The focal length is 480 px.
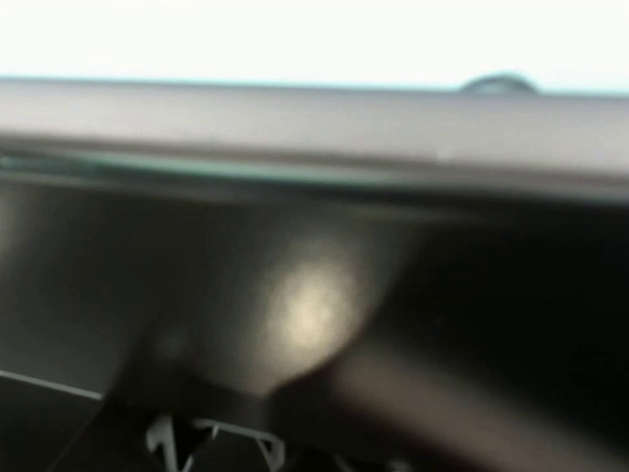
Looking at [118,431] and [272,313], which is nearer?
[272,313]

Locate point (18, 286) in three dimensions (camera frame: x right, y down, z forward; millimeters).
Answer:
(-43, 7, 66)

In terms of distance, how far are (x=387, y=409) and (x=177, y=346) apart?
0.030 m

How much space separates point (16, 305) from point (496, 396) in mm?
68

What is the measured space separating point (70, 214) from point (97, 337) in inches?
0.94

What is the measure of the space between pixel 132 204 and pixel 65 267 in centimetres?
1.7

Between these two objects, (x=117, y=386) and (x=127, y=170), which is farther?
(x=117, y=386)

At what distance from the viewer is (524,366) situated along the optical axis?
5.5cm

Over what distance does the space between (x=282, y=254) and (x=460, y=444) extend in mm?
38

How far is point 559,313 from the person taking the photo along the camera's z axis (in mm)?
49

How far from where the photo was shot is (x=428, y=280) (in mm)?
50

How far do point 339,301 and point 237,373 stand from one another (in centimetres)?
2.3

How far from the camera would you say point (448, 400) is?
0.200 ft

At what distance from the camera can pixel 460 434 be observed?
6.4 centimetres

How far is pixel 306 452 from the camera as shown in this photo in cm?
7.9

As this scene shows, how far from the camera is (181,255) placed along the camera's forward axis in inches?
2.16

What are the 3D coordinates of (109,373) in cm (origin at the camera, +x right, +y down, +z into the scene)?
(-3.3, 2.2, 7.6)

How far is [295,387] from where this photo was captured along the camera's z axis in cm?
6.7

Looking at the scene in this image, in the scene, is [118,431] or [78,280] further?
[118,431]

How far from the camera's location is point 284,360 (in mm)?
63

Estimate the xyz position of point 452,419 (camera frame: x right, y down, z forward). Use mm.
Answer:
(18, 24, 63)
